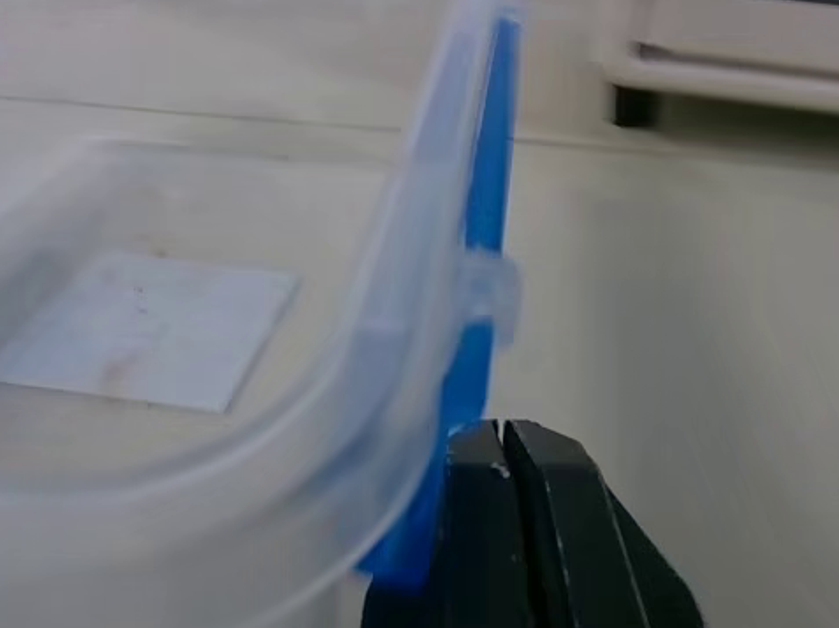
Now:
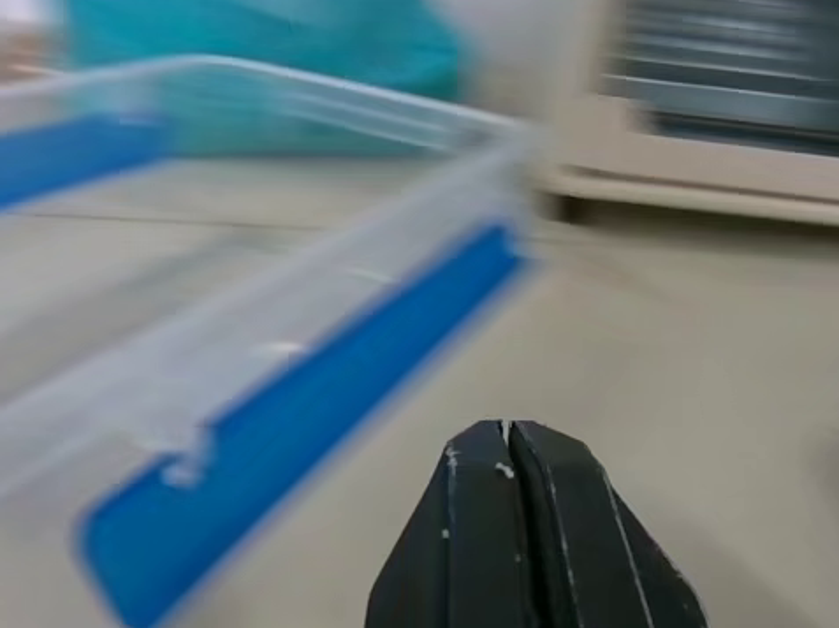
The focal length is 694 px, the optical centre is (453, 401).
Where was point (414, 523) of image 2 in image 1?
on the gripper
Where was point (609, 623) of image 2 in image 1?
on the gripper
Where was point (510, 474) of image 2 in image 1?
on the gripper
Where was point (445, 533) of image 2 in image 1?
on the gripper
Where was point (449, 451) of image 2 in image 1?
on the gripper
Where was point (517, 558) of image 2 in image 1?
on the gripper
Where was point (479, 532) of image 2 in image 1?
on the gripper
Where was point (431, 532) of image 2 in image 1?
on the gripper
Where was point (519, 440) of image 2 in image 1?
on the gripper
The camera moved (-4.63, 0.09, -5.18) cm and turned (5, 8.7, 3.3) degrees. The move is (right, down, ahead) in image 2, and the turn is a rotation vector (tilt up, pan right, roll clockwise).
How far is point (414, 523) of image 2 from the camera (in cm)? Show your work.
In image 1: it moves with the camera, so can't triangulate
Estimated depth ~ 7.1 cm
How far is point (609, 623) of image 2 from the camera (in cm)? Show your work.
In image 1: it moves with the camera, so can't triangulate
Estimated depth ~ 6.0 cm
